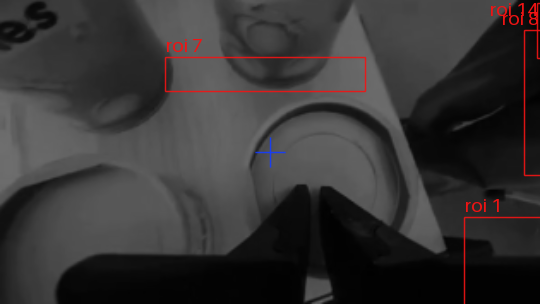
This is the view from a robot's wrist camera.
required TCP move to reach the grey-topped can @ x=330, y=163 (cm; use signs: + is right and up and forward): [+1, +1, +2]
